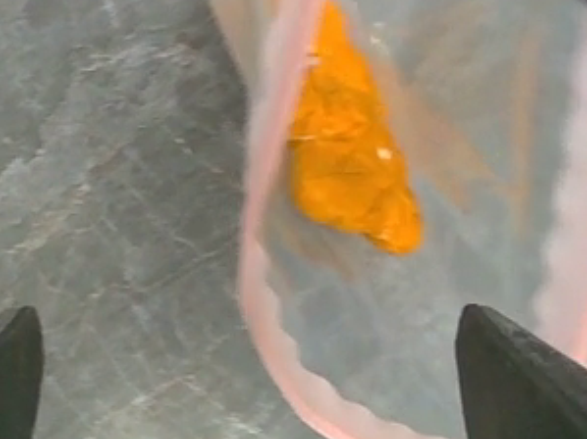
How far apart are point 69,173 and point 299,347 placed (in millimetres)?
106

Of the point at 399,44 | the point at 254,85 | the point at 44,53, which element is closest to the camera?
the point at 44,53

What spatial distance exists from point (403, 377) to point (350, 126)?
10.1cm

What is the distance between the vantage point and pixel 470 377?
14.2 cm

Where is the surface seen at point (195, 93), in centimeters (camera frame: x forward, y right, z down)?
(32.3, -3.8, -4.8)

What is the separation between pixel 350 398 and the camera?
0.324 metres

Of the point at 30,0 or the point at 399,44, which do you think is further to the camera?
the point at 399,44

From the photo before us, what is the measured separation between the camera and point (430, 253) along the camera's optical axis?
13.64 inches

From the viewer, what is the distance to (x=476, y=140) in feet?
1.193

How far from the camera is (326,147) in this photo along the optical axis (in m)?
0.310

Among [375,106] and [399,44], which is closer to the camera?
[375,106]

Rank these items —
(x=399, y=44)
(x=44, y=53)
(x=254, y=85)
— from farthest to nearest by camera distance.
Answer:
(x=399, y=44) → (x=254, y=85) → (x=44, y=53)

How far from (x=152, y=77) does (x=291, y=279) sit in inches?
3.65

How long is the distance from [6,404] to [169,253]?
0.185 m

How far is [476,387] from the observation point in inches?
5.42

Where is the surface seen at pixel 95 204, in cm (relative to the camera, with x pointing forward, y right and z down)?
(30.2, -7.1, -0.5)

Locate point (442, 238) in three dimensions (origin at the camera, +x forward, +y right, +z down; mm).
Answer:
(350, 61, 8)

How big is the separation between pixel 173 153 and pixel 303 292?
72mm

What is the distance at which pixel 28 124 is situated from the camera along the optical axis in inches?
11.77

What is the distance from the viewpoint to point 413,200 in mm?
329

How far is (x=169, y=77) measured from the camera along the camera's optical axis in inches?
12.62

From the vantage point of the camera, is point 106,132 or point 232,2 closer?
point 106,132
